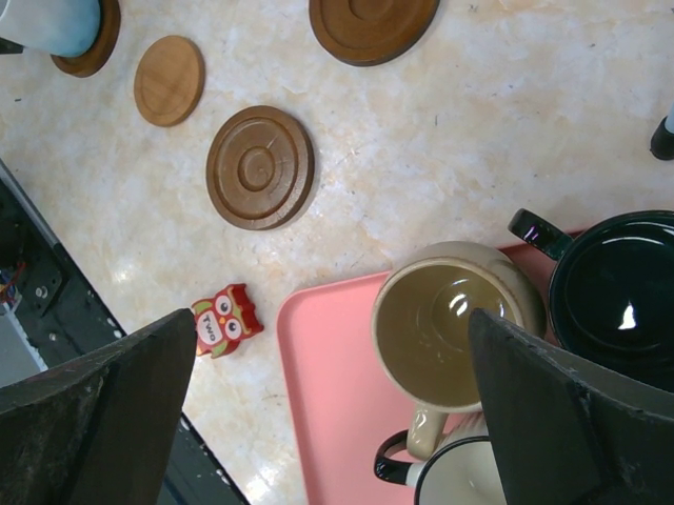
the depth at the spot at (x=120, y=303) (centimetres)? 49.1 cm
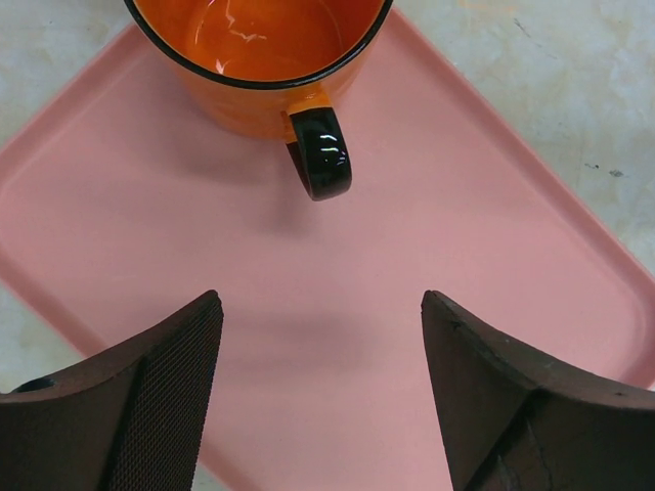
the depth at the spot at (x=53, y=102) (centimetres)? 19.9 cm
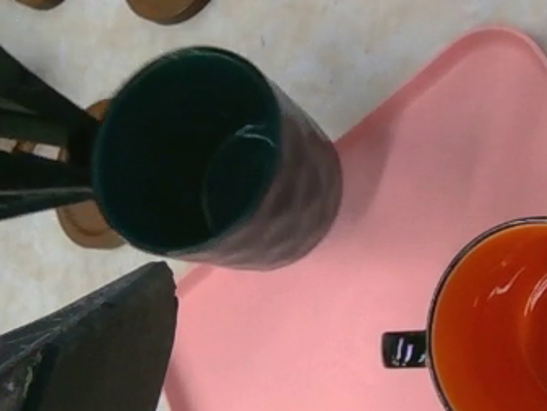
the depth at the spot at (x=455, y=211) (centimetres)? 35.4 cm
